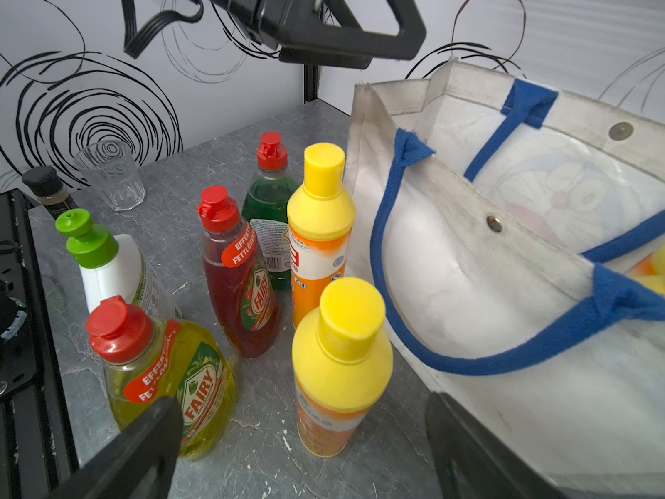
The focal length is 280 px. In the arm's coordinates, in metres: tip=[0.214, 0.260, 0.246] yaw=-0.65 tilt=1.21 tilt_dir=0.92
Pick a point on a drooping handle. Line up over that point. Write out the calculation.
Drooping handle: pixel (469, 366)
Spot straight below the gripper: (304, 484)
Offset right in the image ≈ 0.129 m
Offset up in the image ≈ 0.059 m
Image right, in the arm's axes = (cos(yaw), sin(yaw)) = (cos(-0.65), sin(-0.65)) = (0.796, -0.605)
Image up, in the arm's axes = (-sin(yaw), cos(yaw)) = (0.605, 0.796)
Move = offset right × image right + offset up × image up = 0.129 × (0.796, -0.605) + 0.059 × (0.605, 0.796) = (0.138, -0.031) m
Goal = tip + move = (0.214, 0.260) + (0.138, -0.031) = (0.352, 0.229) m
Length of the move = √(0.138² + (-0.031)²) = 0.141 m
Already lined up (within 0.02 m)? 0.141 ≥ 0.02, so no
